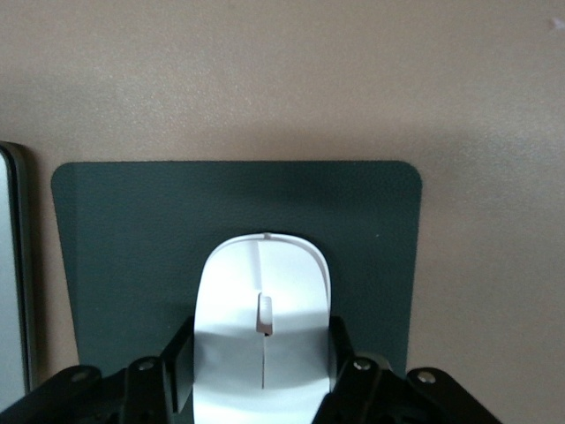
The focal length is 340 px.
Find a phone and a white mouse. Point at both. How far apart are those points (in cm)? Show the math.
Phone: pixel (18, 371), depth ≈ 16.0 cm
White mouse: pixel (261, 317), depth ≈ 13.9 cm
Gap across the image ≈ 12.0 cm
Depth gap = 16.0 − 13.9 = 2.1 cm
Distance = √(gap across the image² + depth gap²) = √(12.0² + 2.1²) = 12.2 cm
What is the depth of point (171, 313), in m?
0.161
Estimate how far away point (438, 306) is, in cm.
16.0
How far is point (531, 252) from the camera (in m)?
0.153
